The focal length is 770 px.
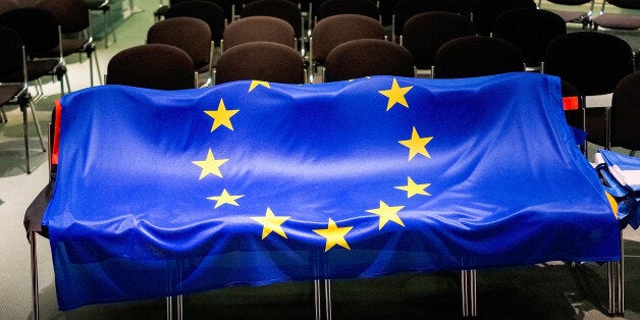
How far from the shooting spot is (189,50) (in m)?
6.42

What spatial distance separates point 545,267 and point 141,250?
245cm

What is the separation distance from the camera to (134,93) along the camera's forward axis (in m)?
4.55

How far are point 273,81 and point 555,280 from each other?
2.28 m

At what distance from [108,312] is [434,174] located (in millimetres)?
1972

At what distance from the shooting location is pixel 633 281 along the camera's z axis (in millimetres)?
4523

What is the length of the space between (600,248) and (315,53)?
3277 millimetres

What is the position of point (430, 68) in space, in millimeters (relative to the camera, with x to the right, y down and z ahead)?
(951, -784, 6578)

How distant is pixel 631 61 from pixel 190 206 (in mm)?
3645

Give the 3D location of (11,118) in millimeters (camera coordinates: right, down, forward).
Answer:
(-2912, -390, 7227)

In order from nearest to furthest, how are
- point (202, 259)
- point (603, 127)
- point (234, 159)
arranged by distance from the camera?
1. point (202, 259)
2. point (234, 159)
3. point (603, 127)

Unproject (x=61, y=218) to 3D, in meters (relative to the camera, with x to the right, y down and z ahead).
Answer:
(-1.28, 0.29, 3.80)

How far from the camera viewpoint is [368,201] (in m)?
4.05

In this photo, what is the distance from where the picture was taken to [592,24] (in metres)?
9.23

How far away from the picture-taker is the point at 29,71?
6723mm

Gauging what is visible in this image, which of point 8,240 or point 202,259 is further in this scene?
point 8,240

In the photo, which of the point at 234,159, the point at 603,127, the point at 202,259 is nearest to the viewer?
the point at 202,259

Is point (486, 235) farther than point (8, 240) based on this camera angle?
No

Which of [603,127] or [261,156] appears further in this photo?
[603,127]

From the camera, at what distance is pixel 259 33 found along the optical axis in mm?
6324

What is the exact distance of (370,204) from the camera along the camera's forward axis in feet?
13.2

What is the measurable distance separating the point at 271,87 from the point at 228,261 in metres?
1.30

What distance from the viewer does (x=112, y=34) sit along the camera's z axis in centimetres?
1001
